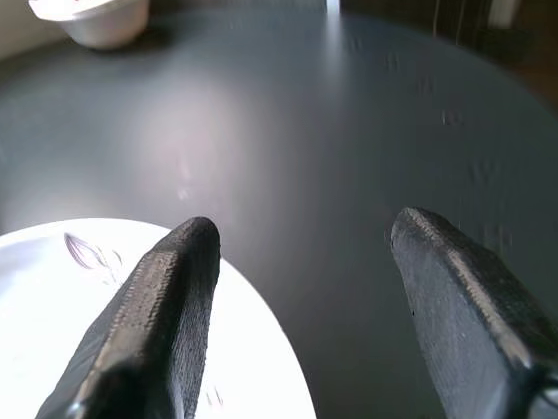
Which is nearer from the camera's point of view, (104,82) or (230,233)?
(230,233)

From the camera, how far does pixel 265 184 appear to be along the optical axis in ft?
0.798

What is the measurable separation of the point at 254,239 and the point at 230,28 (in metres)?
0.317

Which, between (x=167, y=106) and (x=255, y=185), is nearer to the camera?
(x=255, y=185)

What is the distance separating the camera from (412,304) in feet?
0.312

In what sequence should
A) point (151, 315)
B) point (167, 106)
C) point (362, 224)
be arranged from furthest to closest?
point (167, 106) → point (362, 224) → point (151, 315)

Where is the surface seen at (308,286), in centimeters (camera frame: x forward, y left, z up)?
(18.5, -1.3, -3.5)

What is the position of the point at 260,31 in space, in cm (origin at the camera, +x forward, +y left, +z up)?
(42.4, 2.0, 18.7)

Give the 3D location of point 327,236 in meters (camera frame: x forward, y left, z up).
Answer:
(0.206, -0.024, -0.014)

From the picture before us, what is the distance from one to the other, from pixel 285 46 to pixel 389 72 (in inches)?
4.60

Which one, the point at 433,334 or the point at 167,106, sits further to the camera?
the point at 167,106

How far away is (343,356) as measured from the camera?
152 mm

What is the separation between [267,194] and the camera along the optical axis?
23.7cm

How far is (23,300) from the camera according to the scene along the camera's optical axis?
0.544 ft

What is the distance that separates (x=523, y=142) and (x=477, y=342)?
209mm

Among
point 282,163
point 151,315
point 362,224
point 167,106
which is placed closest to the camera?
point 151,315

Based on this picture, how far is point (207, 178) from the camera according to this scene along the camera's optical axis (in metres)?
0.255

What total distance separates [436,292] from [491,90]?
24.6 centimetres

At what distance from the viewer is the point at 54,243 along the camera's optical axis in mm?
164

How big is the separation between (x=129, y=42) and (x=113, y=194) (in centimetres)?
26.9

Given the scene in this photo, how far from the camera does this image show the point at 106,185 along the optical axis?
0.865ft

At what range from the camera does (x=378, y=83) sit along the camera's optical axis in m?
0.307

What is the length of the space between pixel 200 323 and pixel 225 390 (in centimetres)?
6.7
